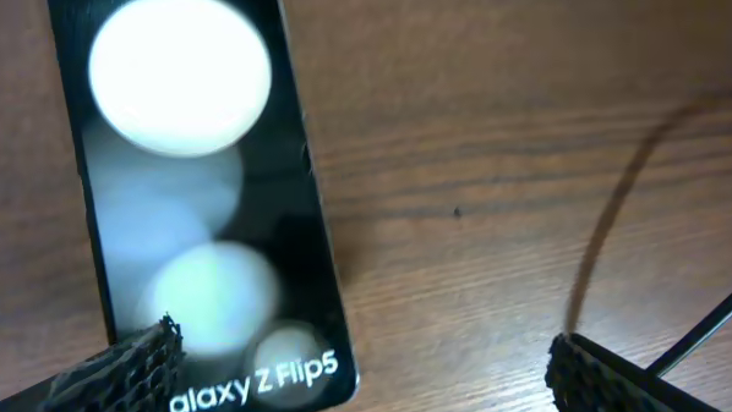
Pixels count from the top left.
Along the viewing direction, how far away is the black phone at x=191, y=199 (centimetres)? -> 12.8 centimetres.
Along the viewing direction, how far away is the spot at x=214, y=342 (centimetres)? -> 12.4 centimetres.
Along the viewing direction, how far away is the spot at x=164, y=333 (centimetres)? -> 9.0 centimetres.
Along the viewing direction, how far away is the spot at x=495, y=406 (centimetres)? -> 14.3 centimetres.
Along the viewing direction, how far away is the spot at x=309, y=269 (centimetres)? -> 13.1 centimetres.
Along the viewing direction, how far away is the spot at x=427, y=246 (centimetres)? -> 14.6 centimetres.
